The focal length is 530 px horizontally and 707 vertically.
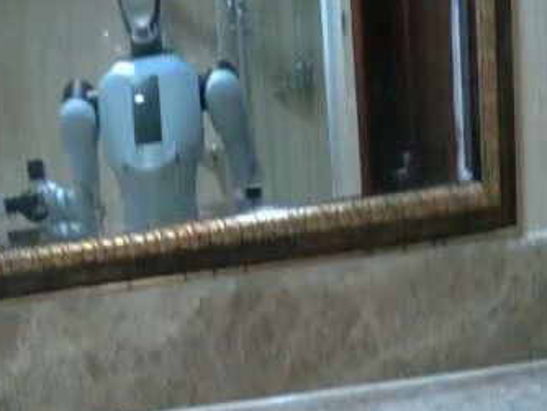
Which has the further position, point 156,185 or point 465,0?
point 156,185

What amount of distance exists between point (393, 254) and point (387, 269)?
1.6cm

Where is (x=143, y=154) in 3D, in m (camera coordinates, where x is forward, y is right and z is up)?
(1.403, -0.345, 0.098)

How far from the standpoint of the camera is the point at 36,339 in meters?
0.648

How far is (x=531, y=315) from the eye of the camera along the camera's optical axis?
0.663 m

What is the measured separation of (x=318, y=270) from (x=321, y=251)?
0.061 ft

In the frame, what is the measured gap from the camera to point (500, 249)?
66.4 centimetres

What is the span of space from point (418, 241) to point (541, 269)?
15.1 centimetres

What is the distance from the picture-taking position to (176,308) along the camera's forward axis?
0.654 m

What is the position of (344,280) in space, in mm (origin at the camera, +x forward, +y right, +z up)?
(661, 86, -70)

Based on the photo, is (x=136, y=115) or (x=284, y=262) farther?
(x=136, y=115)

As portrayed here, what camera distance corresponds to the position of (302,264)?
66.0cm

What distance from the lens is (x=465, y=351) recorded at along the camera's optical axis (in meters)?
0.660

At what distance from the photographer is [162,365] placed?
2.138 feet

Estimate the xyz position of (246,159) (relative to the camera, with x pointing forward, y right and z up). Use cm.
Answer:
(154.4, -8.1, 9.5)

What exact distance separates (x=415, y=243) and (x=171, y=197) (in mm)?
897

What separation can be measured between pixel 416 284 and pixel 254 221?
20.7cm

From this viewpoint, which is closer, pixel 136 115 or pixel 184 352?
pixel 184 352

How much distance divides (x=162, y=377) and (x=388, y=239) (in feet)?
1.007

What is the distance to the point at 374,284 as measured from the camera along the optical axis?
66.1 centimetres

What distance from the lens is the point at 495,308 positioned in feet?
2.173
